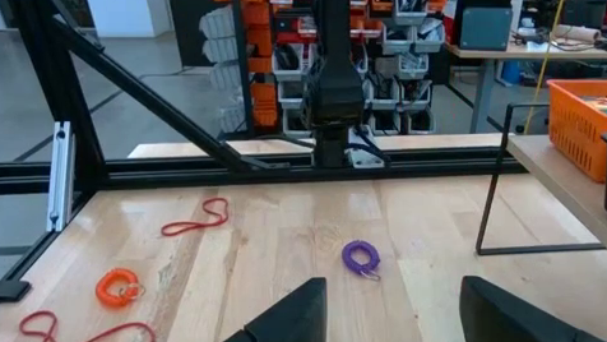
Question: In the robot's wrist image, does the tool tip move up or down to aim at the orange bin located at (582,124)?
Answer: Up.

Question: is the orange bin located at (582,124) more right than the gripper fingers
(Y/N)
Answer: Y.

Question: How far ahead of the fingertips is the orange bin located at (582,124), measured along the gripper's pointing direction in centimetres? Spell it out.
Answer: Twenty-four centimetres.

